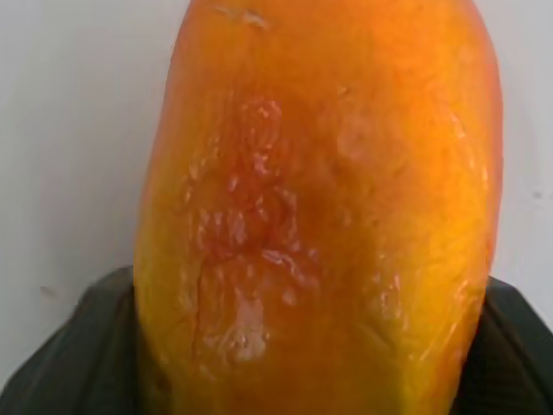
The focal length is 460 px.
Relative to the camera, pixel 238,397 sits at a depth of 6 centimeters.
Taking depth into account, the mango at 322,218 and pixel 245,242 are 1 centimeter apart.
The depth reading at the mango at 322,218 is 6 centimeters.
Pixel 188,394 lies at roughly 6 centimeters from the camera.
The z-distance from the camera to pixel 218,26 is 6 centimeters.
